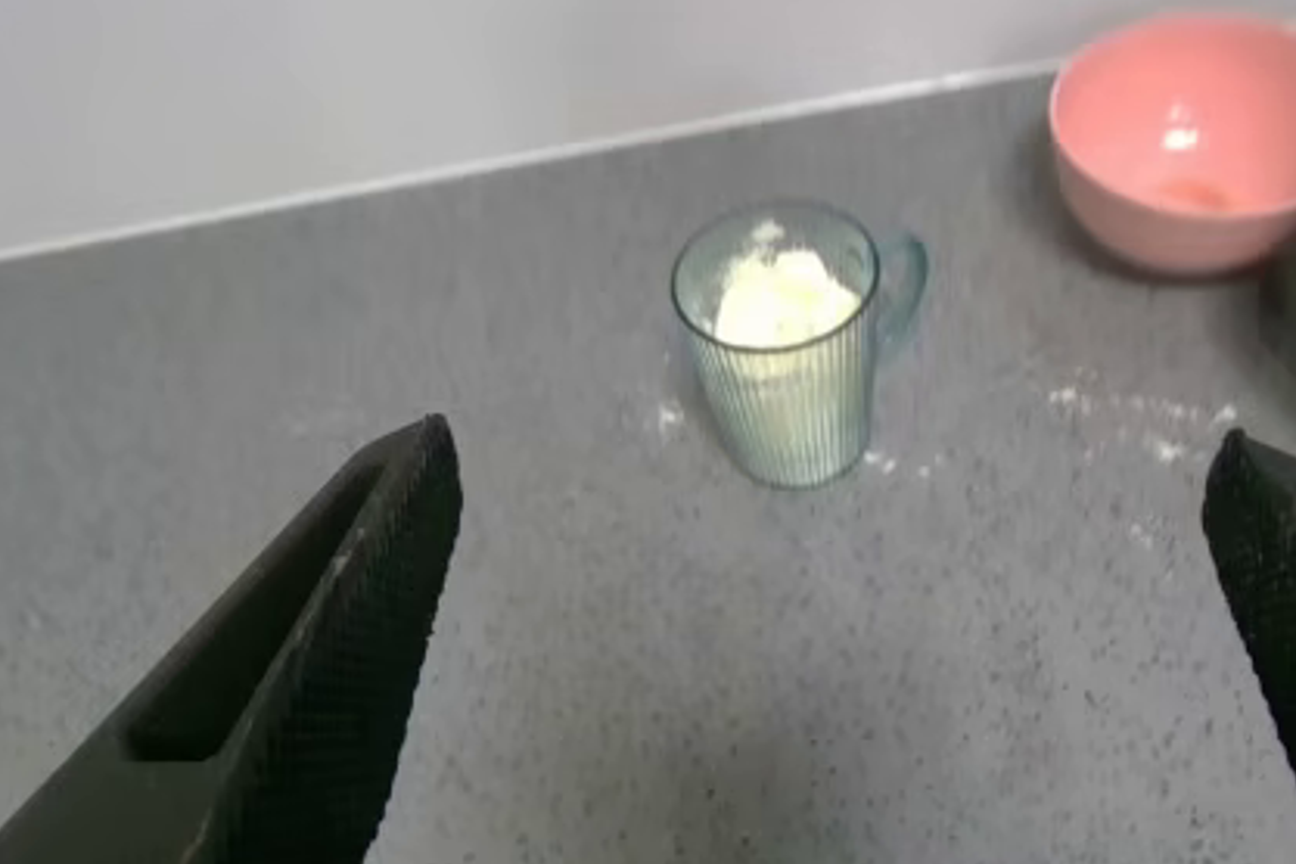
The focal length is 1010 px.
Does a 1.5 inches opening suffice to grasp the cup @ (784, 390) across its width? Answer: nope
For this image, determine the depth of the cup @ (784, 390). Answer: 0.401 metres
